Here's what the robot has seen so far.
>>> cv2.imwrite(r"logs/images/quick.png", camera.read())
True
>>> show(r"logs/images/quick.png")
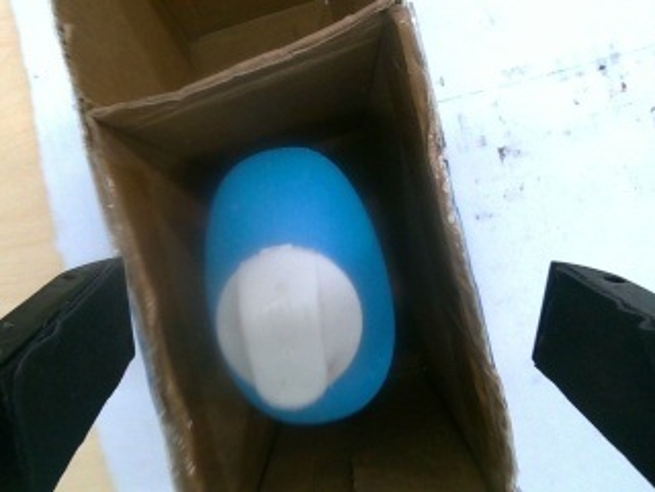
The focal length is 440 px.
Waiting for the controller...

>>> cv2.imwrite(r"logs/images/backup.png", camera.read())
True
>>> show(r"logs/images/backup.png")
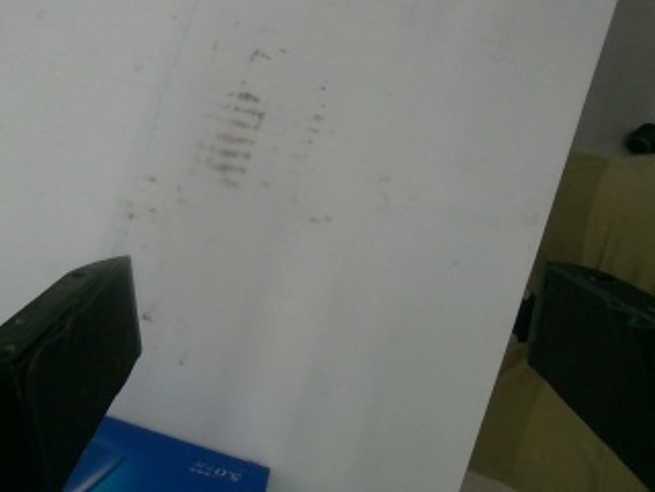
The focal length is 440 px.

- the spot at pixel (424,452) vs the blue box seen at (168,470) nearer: The blue box seen at (168,470)
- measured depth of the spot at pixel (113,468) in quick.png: 304 mm
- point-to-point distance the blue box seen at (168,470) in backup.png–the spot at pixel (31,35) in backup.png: 335 mm
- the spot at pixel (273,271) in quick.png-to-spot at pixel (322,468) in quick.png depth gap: 95 mm
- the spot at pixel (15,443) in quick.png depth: 56 mm
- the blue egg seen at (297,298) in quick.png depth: 89 mm
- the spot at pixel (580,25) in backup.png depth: 346 mm
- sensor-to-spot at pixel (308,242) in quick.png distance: 107 mm
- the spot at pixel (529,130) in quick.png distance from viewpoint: 286 mm
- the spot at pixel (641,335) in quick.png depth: 73 mm
